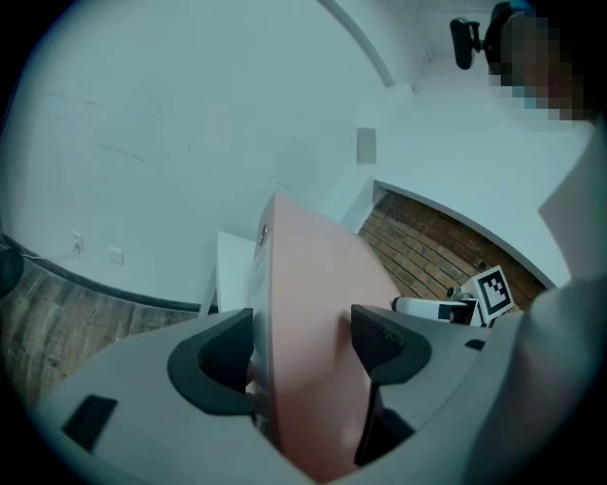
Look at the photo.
Question: What's the distance between the folder seen at (x=308, y=350) and the point at (x=396, y=141)? Roughly is fine.
Answer: It comes to 1159 mm.

Question: distance camera the point at (x=206, y=183)
Roughly is fine.
Answer: Its depth is about 538 mm.

Question: camera to the folder seen at (x=308, y=350) distance pls
Roughly is fine.
Answer: Depth: 67 mm.

Question: closest to cam between the point at (x=324, y=205) and the point at (x=216, y=172)?
Answer: It looks like the point at (x=216, y=172) is nearer.

Question: Determine whether the point at (x=231, y=184) is positioned at a distance of less than 800 mm from the camera.
Answer: yes

Question: I want to know how far the point at (x=216, y=172) is from the point at (x=402, y=281). Roughly is fine.
Answer: Just about 1074 mm.

Question: 1000 mm: is the point at (x=402, y=281) farther than that from the camera?
Answer: no

Question: Judging from the image, how far is the point at (x=356, y=127) from the point at (x=324, y=205)? Roughly is fine.
Answer: Just about 542 mm.

